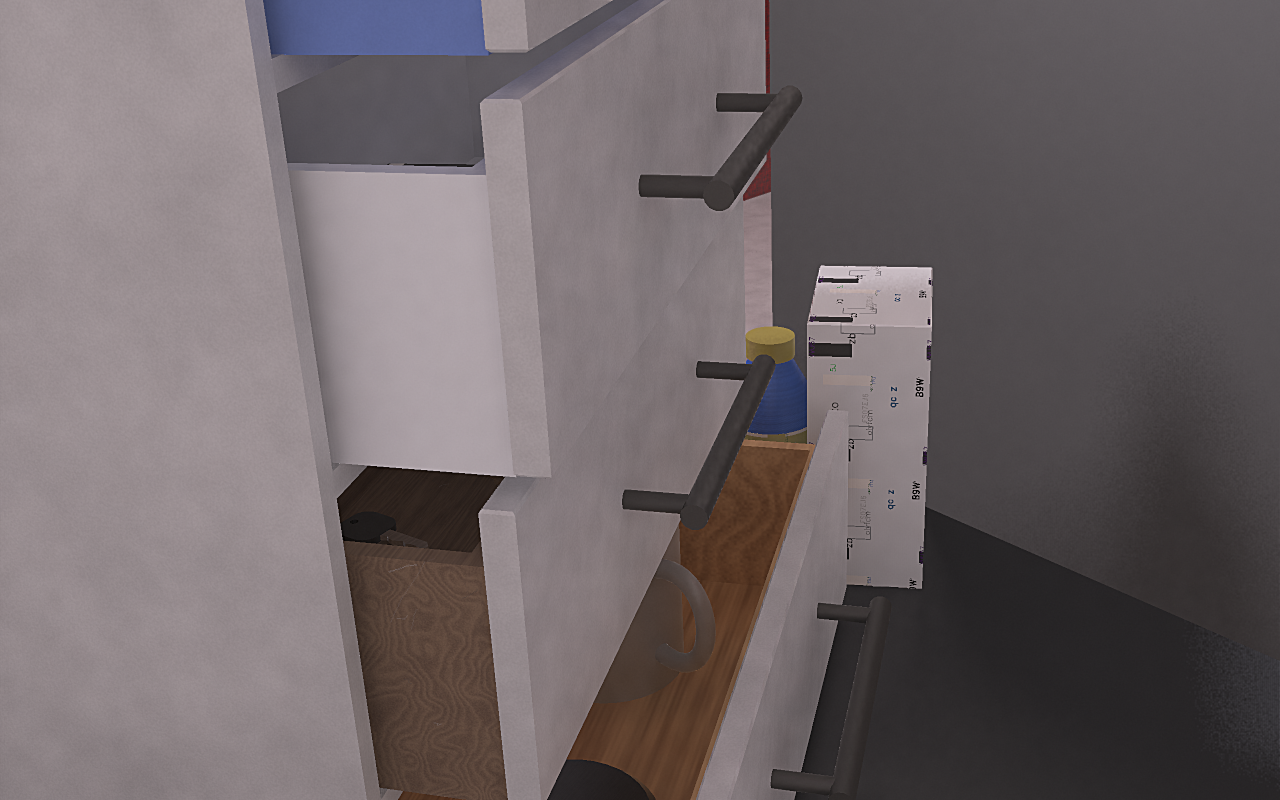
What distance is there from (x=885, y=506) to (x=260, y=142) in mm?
528

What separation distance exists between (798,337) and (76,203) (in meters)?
1.023

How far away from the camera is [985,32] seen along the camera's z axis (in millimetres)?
1123

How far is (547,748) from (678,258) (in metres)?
0.200

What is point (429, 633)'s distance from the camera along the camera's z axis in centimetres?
47.3

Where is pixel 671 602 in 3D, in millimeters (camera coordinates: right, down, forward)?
(16, 105, 752)

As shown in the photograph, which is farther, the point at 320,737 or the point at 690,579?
the point at 690,579

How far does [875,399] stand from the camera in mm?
819

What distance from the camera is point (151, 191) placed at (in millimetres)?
413

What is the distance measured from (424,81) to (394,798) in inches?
14.23

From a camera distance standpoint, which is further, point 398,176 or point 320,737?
point 320,737

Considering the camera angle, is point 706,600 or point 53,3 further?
point 706,600

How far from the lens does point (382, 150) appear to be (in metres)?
0.675

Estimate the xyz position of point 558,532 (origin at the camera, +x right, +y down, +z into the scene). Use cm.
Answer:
(-2.7, 4.5, 48.8)

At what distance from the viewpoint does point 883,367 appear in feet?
2.660

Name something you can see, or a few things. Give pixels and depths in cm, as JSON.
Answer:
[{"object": "box", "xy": [883, 406], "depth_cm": 82.0}]

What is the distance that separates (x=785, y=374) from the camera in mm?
883

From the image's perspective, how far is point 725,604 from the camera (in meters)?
0.836
